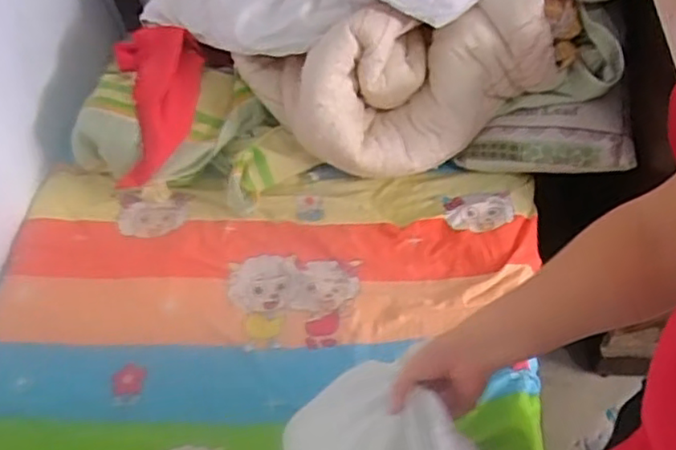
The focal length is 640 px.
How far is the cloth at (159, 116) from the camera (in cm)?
123.7
